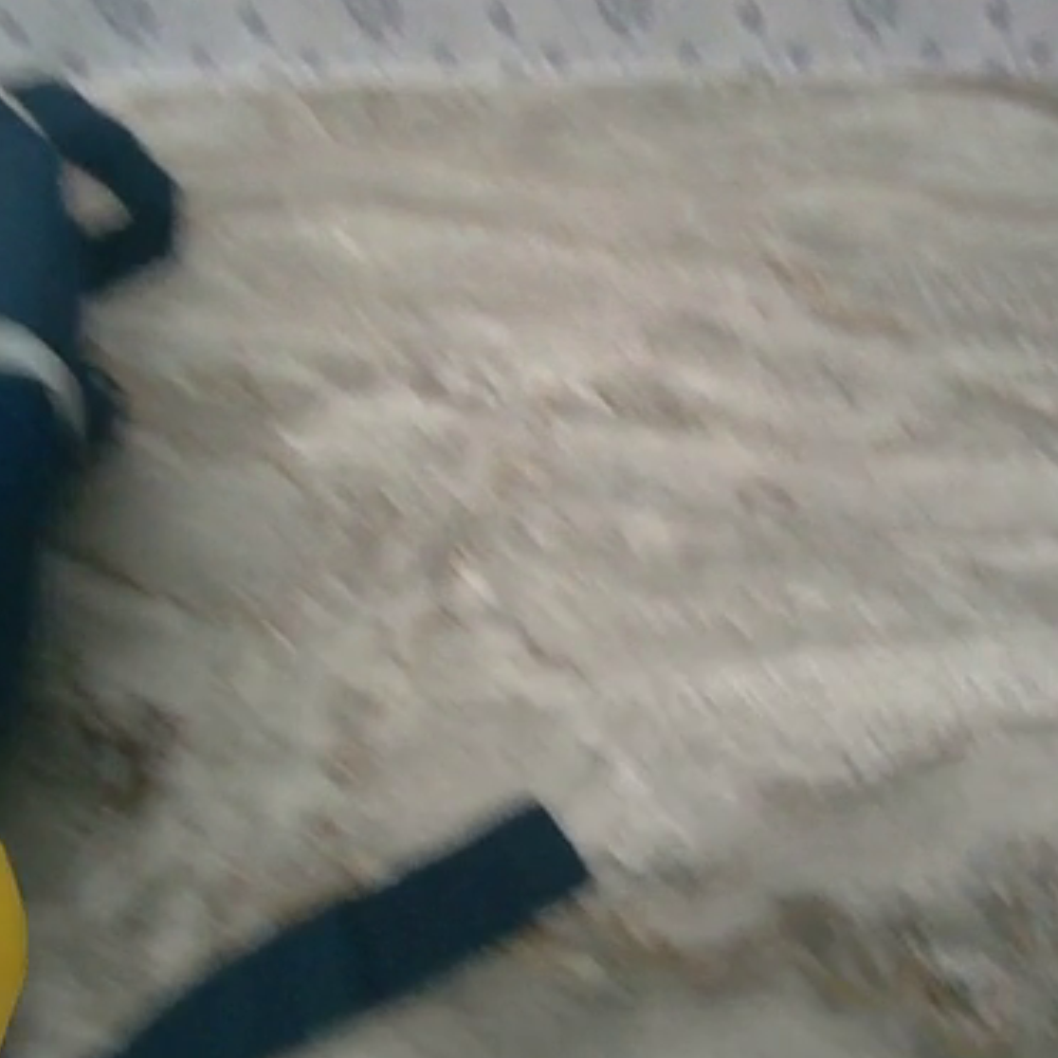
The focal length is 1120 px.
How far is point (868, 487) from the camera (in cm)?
31.7
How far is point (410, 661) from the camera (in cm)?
27.8
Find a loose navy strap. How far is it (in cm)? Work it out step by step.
Location: (325, 957)
Opposite edges: (251, 948), (303, 1046)
Size in the image = √((303 - 251)² + (1046 - 948)²) = 111 px
Physical size ≈ 2.2 cm
Distance = focal length × physical size / size in the image = 1120 × 2.2 / 111 = 22.2 cm
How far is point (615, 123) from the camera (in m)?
0.471
